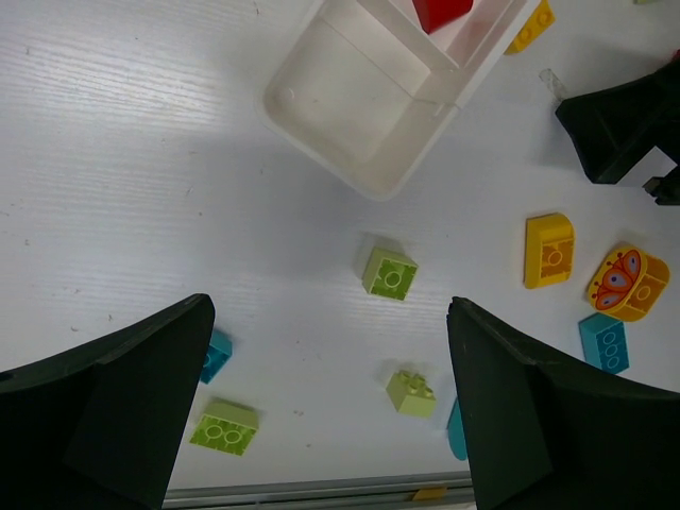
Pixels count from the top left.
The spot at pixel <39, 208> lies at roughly 0.265 metres from the camera.
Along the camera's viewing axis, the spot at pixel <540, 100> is 0.313 metres out.
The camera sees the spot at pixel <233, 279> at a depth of 0.311 metres.
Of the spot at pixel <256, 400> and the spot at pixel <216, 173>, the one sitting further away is the spot at pixel <256, 400>.
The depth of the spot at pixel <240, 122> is 0.273 metres.
